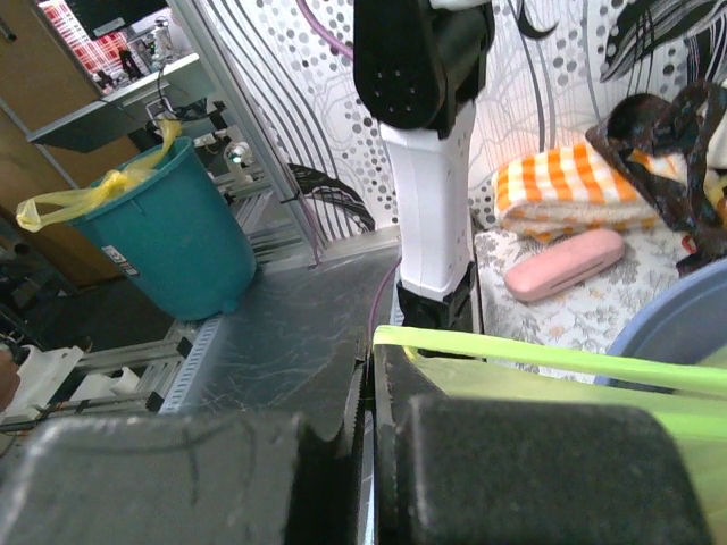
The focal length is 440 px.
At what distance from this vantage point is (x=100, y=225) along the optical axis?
66.6 centimetres

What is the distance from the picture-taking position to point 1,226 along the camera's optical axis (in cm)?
282.3

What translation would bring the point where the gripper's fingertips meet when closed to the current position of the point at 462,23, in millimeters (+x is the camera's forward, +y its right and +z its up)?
(154, 68, 196)

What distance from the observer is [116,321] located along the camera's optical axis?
2716 mm

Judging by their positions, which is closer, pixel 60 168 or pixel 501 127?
pixel 501 127

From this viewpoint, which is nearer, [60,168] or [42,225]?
[42,225]

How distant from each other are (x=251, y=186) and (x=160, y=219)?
0.602 m

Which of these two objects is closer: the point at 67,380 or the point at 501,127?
the point at 501,127

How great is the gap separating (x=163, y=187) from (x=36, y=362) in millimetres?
445

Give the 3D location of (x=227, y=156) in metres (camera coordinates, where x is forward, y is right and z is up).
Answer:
(1.265, -0.395, 0.353)

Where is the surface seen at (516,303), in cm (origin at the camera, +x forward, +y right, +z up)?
(61.3, 21.0, -3.5)

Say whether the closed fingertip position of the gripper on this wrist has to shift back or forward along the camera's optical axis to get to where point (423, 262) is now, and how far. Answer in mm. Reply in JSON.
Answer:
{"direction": "forward", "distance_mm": 295}

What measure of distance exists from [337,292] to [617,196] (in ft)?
1.467

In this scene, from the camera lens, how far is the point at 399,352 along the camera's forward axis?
116 millimetres

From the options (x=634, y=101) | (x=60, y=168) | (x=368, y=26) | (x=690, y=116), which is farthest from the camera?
(x=60, y=168)

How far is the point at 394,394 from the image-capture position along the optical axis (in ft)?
0.285

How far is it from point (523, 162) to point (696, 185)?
0.788 ft

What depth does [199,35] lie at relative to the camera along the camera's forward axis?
2.154 feet

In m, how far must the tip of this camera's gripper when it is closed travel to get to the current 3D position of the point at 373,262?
0.651

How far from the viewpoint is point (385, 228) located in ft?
2.830

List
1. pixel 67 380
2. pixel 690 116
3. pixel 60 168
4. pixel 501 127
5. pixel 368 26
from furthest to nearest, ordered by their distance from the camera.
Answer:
pixel 60 168 → pixel 67 380 → pixel 501 127 → pixel 690 116 → pixel 368 26

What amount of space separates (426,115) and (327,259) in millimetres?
562

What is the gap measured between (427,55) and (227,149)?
108.3cm

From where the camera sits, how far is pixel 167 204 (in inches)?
27.26

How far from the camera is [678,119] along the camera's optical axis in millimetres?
590

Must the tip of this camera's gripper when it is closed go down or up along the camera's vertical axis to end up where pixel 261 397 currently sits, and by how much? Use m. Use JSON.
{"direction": "down", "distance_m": 0.157}

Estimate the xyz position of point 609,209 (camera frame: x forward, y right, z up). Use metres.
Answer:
(0.602, 0.336, 0.096)
